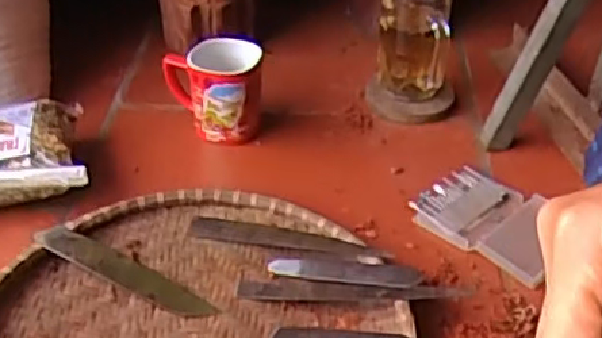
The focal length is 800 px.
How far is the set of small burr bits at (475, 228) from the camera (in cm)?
74.1
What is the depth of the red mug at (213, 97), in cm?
85.3
